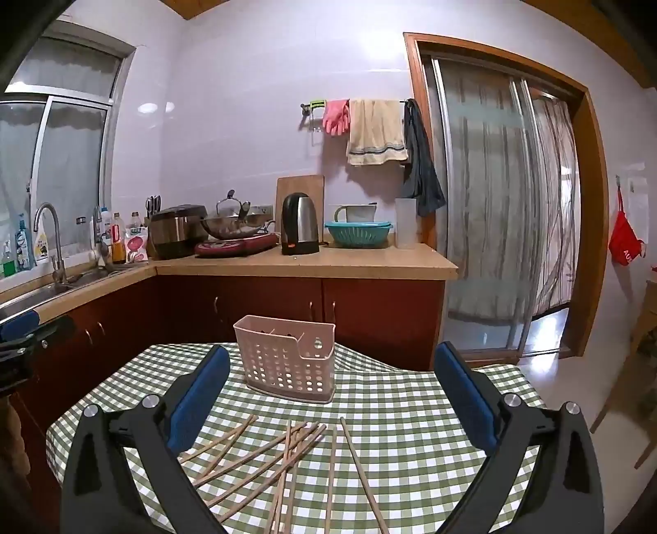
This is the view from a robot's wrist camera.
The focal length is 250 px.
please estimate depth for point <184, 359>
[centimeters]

around 53.5 cm

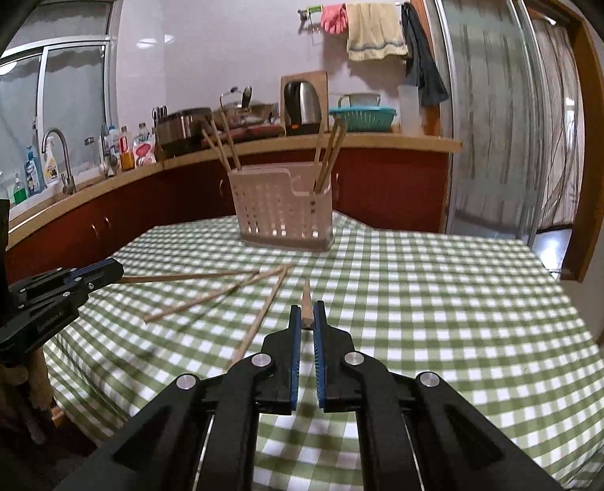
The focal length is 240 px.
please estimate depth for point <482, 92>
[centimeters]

around 93.8 cm

